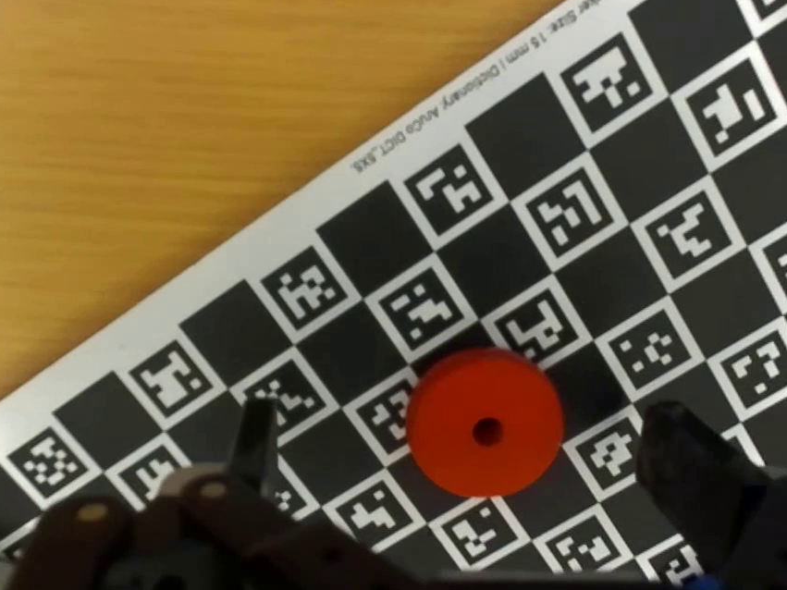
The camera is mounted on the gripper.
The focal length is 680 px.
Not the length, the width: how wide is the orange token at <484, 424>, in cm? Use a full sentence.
The orange token at <484, 424> is approximately 3.7 cm in width.

